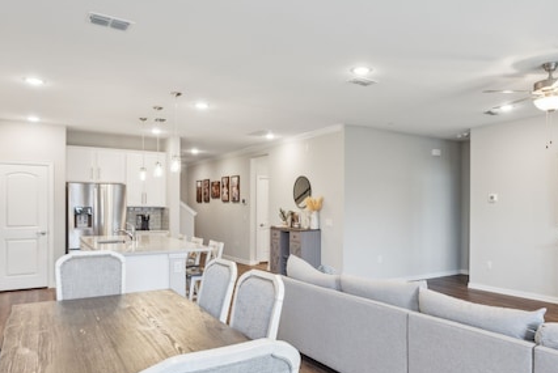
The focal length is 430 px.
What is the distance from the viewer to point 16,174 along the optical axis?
7038 millimetres

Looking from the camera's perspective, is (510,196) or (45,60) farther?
(510,196)

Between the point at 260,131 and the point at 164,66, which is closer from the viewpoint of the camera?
the point at 164,66

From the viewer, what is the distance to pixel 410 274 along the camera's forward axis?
7270mm

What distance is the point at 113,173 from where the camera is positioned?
7894 mm

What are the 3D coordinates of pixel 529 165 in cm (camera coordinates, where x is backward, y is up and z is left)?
(-580, 31, -364)

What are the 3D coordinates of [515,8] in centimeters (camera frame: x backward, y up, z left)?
(-272, 119, -157)

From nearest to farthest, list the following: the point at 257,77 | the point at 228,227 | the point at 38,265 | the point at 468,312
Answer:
the point at 468,312 → the point at 257,77 → the point at 38,265 → the point at 228,227

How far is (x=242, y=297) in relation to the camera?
7.11ft

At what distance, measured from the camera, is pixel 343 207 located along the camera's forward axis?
663 centimetres

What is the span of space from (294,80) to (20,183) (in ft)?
16.0

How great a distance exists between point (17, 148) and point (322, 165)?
466 centimetres

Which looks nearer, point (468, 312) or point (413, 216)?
point (468, 312)

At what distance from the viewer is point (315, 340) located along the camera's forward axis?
3.24 meters

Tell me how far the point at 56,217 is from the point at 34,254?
2.11 feet

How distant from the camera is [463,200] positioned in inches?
314

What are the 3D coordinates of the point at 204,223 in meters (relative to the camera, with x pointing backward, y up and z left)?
(-11.40, -0.97, 1.87)

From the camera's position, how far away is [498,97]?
16.0ft

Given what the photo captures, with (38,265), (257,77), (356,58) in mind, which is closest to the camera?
(356,58)

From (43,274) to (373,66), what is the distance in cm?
601

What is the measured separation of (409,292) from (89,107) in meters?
5.02

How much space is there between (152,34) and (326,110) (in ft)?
9.32

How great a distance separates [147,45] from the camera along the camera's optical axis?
12.1 ft
